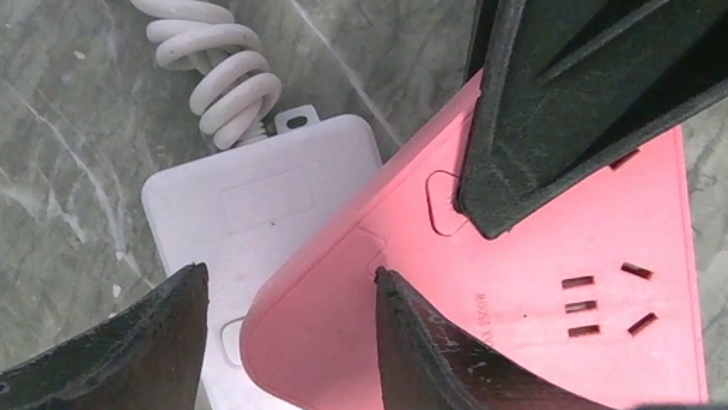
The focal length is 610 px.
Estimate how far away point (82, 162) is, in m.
0.224
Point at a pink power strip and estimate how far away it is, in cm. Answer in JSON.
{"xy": [572, 293], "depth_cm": 14.9}
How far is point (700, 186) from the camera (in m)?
0.232
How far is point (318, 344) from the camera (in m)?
0.158
